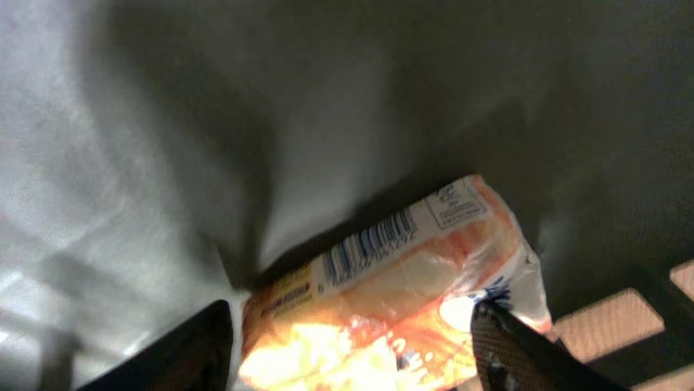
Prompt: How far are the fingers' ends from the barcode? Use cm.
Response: 2.5 centimeters

